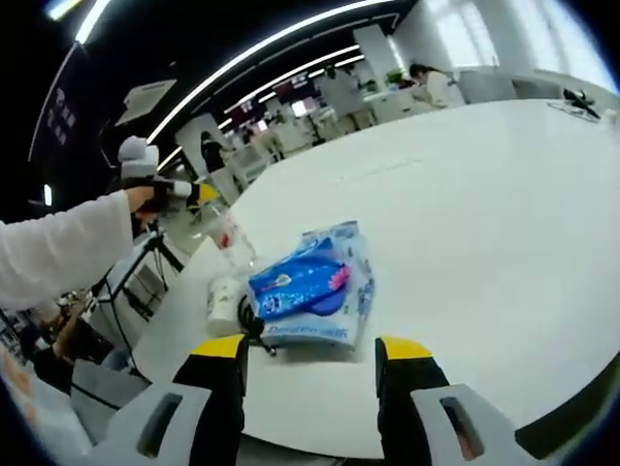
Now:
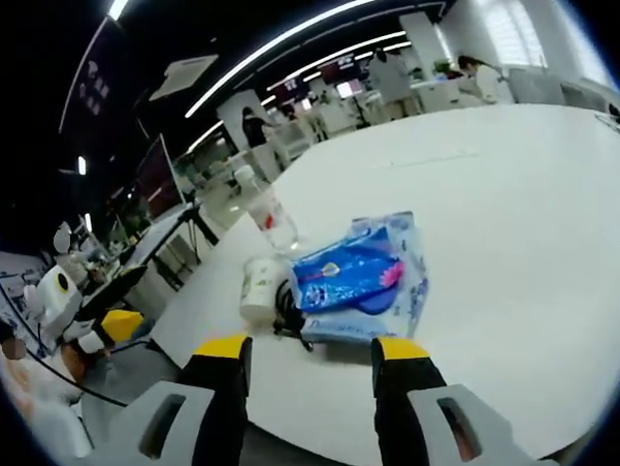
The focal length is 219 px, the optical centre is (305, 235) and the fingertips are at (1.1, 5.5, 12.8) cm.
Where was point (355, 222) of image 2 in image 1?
[304, 236]
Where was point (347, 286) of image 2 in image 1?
[298, 293]
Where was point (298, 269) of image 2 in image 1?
[254, 282]
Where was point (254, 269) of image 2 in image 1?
[216, 287]
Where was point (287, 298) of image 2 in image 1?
[248, 312]
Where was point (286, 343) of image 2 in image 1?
[252, 351]
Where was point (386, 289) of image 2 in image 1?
[334, 292]
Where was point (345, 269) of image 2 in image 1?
[296, 278]
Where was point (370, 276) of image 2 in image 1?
[320, 282]
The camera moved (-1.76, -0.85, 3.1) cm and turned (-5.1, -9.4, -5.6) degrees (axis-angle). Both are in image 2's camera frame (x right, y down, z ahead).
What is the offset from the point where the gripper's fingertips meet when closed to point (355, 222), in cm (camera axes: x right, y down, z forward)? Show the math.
Same point in image 1: (304, 236)
Lens distortion: too large to triangulate
Estimated depth ~ 35.2 cm
Right of the camera = (x - centre x) * depth / focal length = (355 - 305) * 35.2 / 219 = 8.0 cm
Down from the camera = (y - centre y) * depth / focal length = (222 - 235) * 35.2 / 219 = -2.1 cm
From the fingertips = (right, down, depth) - fingertips = (8.0, -2.1, 35.2) - (1.1, 5.5, 12.8) = (6.9, -7.6, 22.4) cm
Would closing now pinch that exact spot? no
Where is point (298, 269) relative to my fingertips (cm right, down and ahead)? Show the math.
Same point in image 1: (254, 282)
Lens distortion: too large to triangulate
Estimated depth ~ 26.6 cm
Right of the camera = (x - centre x) * depth / focal length = (298 - 305) * 26.6 / 219 = -0.9 cm
Down from the camera = (y - centre y) * depth / focal length = (269 - 235) * 26.6 / 219 = 4.1 cm
From the fingertips = (right, down, depth) - fingertips = (-0.9, 4.1, 26.6) - (1.1, 5.5, 12.8) = (-2.0, -1.4, 13.8) cm
Would closing now pinch that exact spot? no
